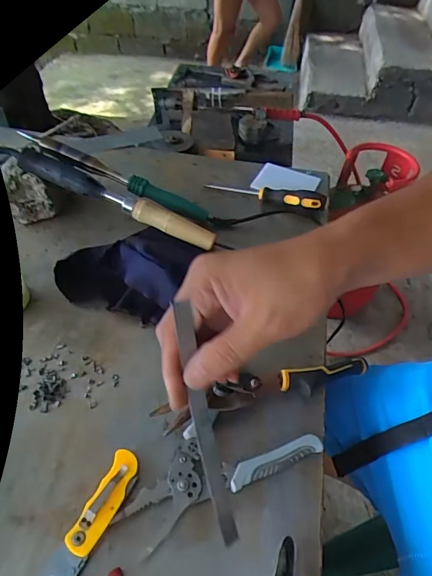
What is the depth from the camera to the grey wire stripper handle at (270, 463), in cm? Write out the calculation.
Edge pixels: (229, 482), (320, 439)
Real size across the view: about 9.8 cm
Size in the image = sqrt((320 - 229)^2 + (482 - 439)^2) = 101 px
Focal length: about 410 px
Distance = focal length * real size / size in the image = 410 * 9.8 / 101 = 39.8 cm
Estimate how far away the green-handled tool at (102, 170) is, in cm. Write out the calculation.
Edge pixels: (22, 131), (209, 219)
Real size across the view: about 30.9 cm
Size in the image = sqrt((209 - 22)^2 + (219 - 131)^2) = 207 px
Distance = focal length * real size / size in the image = 410 * 30.9 / 207 = 61.2 cm
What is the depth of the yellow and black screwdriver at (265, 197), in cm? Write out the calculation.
Edge pixels: (204, 186), (327, 203)
Real size across the view: about 19.8 cm
Size in the image = sqrt((327 - 204)^2 + (203 - 186)^2) = 124 px
Distance = focal length * real size / size in the image = 410 * 19.8 / 124 = 65.5 cm
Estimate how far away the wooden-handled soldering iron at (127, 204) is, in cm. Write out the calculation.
Edge pixels: (20, 155), (215, 243)
Real size across the view: about 30.1 cm
Size in the image = sqrt((215 - 20)^2 + (243 - 155)^2) = 214 px
Distance = focal length * real size / size in the image = 410 * 30.1 / 214 = 57.7 cm
